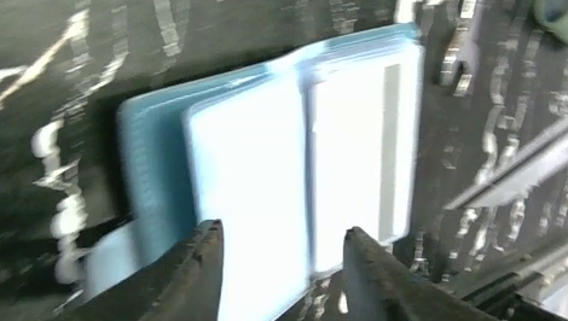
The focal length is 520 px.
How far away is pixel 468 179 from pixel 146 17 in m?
0.275

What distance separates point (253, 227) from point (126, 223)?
0.042 meters

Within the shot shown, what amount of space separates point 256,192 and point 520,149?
32.5 cm

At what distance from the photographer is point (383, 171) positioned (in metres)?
0.234

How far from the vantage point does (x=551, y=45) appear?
41.6cm

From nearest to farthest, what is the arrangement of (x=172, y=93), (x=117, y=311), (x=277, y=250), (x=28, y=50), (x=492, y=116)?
(x=117, y=311), (x=28, y=50), (x=172, y=93), (x=277, y=250), (x=492, y=116)

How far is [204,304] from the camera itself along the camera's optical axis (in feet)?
0.373

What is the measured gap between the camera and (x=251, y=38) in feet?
0.623

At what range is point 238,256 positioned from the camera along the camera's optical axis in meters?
0.179

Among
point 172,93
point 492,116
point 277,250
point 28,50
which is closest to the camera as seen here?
point 28,50

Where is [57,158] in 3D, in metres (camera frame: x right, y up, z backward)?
(-0.065, 0.000, -0.150)

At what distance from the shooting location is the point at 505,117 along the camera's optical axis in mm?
386

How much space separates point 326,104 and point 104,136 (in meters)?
0.081

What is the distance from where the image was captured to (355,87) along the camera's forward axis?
8.04 inches

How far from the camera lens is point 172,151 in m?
0.160

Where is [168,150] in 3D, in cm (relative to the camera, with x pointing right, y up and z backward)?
(-3.5, 0.3, -15.9)

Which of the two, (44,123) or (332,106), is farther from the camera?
(332,106)

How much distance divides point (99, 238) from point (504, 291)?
0.446 meters

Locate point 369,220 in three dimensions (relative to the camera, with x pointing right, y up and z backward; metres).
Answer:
(0.039, -0.027, -0.237)

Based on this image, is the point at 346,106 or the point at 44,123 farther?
the point at 346,106

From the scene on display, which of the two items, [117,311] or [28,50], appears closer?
[117,311]

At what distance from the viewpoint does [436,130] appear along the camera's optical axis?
0.312 meters

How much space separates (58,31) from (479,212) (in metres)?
0.339
